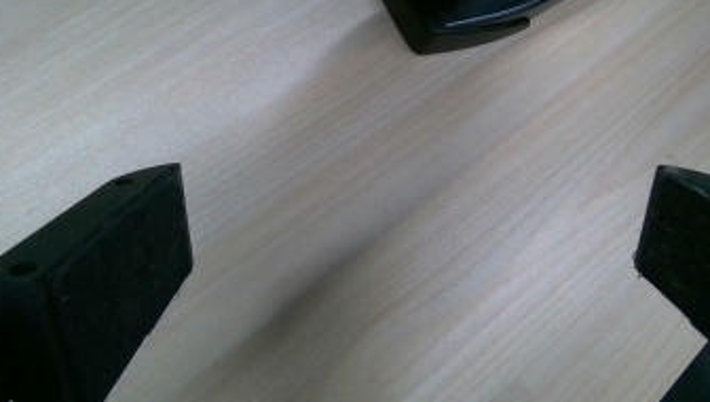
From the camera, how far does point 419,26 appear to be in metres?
0.158

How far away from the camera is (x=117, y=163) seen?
0.478 ft

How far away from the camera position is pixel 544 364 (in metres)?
0.152

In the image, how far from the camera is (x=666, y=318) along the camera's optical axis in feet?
0.533

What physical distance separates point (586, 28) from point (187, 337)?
0.190m

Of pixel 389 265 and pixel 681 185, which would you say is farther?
pixel 389 265

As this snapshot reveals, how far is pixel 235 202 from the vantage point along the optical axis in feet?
0.487

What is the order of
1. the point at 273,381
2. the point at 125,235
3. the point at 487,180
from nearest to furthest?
the point at 125,235, the point at 273,381, the point at 487,180

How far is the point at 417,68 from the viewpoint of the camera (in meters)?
0.168

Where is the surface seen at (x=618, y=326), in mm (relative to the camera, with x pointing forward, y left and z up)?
(159, -94, -45)

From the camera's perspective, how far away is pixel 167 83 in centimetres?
15.3

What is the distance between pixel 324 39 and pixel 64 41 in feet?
0.277

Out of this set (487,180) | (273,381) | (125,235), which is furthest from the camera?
(487,180)

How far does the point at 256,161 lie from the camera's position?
15.2 cm

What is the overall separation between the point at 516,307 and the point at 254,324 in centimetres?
8.6

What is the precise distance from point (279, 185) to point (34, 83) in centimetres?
8.2

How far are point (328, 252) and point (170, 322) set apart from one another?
0.165ft

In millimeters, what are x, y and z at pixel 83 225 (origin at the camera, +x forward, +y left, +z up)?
(66, 37, -3)

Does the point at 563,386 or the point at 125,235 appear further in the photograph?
the point at 563,386

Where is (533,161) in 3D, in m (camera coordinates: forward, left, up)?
(0.167, -0.067, 0.015)

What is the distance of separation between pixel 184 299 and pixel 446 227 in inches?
3.38

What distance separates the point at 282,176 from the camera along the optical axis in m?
0.152

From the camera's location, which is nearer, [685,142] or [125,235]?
[125,235]
